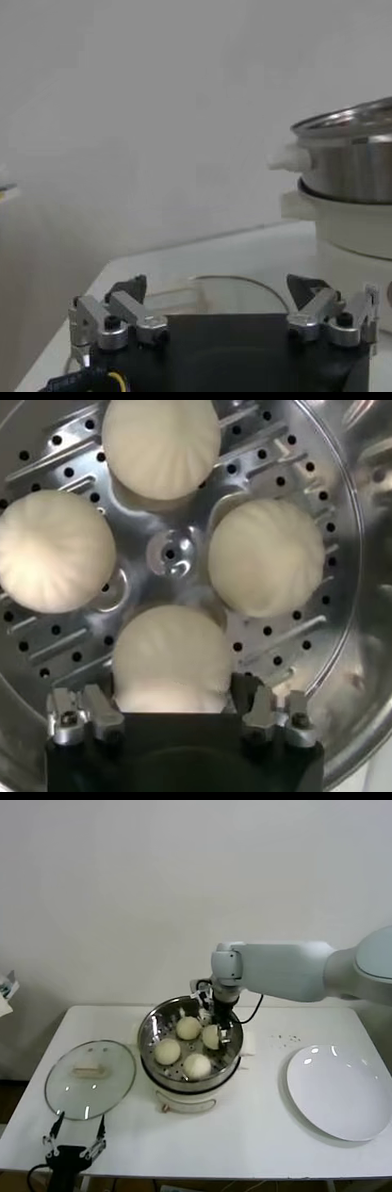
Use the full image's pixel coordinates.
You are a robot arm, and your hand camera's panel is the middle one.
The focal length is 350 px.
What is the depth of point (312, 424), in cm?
23.9
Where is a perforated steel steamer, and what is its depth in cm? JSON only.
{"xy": [387, 560], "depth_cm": 21.7}
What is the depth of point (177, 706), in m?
0.215
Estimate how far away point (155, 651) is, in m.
0.228
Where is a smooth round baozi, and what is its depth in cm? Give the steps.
Position in the image: (170, 659)
Edge pixels: (113, 658), (231, 658)
Apparent size = 231 - 113 = 118 px
Real size ≈ 7.9 cm
Depth = focal length × real size / apparent size = 350 × 7.9 / 118 = 23.4 cm
